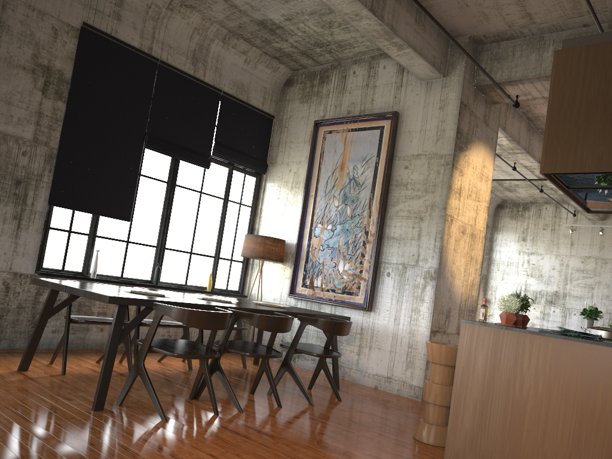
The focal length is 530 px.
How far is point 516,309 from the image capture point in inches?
188

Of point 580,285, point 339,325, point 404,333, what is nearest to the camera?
point 339,325

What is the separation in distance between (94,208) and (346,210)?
3805 millimetres

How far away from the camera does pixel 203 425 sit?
4.64 metres

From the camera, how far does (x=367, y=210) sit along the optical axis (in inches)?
327

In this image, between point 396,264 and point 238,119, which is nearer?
point 396,264

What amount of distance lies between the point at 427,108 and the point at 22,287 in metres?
6.15

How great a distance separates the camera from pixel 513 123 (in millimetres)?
10034

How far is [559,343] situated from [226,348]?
3.14m

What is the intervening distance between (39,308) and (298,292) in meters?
3.91

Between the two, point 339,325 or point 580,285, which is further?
point 580,285

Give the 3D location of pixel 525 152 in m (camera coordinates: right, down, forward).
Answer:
(4.44, -1.91, 10.73)

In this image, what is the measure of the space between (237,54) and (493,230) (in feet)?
40.8

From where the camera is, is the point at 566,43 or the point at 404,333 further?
the point at 404,333

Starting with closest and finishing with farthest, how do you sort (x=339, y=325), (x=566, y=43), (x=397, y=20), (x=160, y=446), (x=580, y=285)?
(x=160, y=446), (x=566, y=43), (x=339, y=325), (x=397, y=20), (x=580, y=285)

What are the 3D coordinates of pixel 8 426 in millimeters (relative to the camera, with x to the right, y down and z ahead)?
(-2187, 1320, 3888)

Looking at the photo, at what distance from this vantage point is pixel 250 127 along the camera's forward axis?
9591 mm

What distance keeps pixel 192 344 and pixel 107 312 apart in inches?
116

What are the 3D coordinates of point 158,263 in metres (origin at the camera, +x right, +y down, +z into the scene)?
(-2.31, 0.27, 8.27)

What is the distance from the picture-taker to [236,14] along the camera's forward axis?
26.5 feet

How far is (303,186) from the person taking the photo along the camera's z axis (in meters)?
9.33

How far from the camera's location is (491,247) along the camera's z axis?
18.4 m

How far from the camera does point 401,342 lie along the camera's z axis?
7.64 meters
